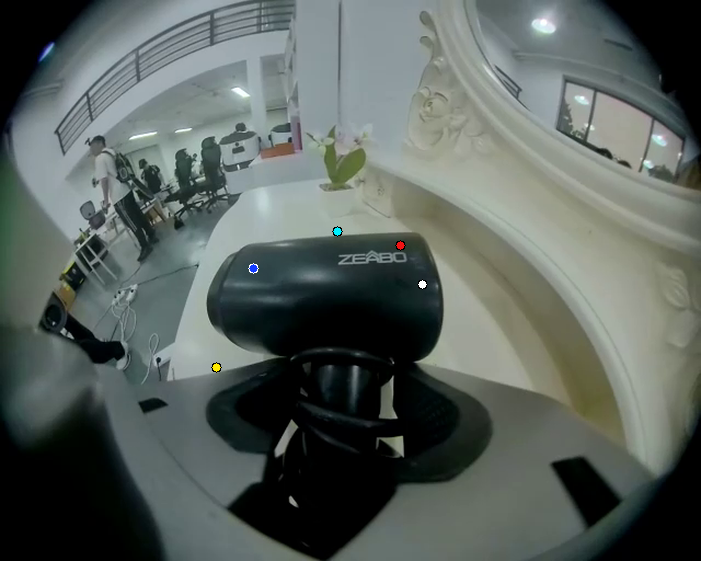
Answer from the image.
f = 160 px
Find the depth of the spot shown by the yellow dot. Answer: ~12.6 cm
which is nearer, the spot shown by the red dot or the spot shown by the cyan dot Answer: the spot shown by the red dot
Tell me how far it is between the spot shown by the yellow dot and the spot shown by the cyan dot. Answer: ~24.9 cm
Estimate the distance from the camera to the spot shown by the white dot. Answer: ~6.2 cm
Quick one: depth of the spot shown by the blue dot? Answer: ~6.9 cm
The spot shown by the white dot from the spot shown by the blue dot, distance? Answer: ~7.3 cm
